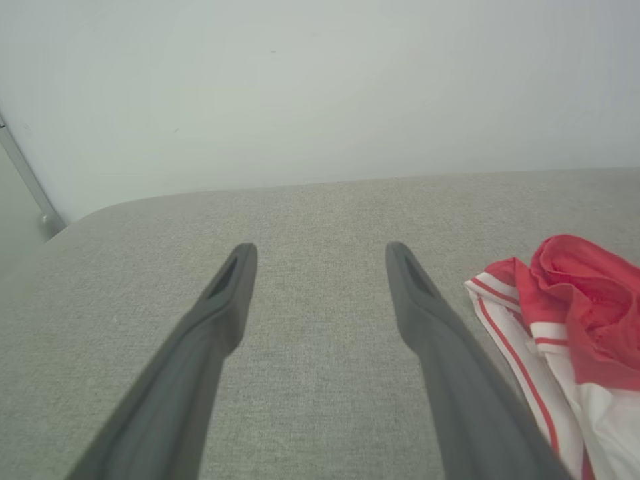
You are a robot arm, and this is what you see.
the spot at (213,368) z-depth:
7.7 centimeters
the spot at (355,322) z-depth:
23.9 centimeters
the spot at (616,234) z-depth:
28.6 centimeters
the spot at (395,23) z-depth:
51.0 centimeters
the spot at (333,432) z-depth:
18.3 centimeters
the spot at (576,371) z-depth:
16.0 centimeters
